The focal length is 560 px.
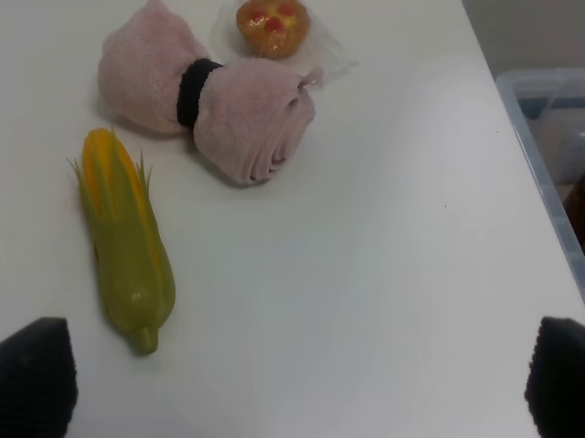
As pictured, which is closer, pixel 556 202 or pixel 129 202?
pixel 129 202

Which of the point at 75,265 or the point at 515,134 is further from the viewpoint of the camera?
the point at 515,134

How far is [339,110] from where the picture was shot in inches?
20.83

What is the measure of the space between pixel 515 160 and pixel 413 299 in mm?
178

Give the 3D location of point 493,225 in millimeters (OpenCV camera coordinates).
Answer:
(163, 5, 458)

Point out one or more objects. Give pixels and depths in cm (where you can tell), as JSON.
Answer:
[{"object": "corn", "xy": [123, 239], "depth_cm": 38.8}, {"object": "clear plastic bin", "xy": [548, 147]}, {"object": "towel", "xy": [211, 101], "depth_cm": 43.3}, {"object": "tart", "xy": [272, 26], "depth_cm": 53.4}]

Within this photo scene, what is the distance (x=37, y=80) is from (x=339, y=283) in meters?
0.351

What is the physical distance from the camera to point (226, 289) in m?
0.415

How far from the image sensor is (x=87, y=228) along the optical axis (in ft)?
1.448

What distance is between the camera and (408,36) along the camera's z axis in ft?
1.963

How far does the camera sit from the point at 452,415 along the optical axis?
0.369 metres

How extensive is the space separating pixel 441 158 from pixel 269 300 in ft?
0.686

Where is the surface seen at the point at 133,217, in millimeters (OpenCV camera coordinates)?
(-115, -1, 401)

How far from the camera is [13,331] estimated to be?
1.278 feet

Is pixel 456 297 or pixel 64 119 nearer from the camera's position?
pixel 456 297

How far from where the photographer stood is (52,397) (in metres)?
0.109

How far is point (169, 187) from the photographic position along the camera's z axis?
468 millimetres

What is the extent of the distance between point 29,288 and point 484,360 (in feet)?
1.080
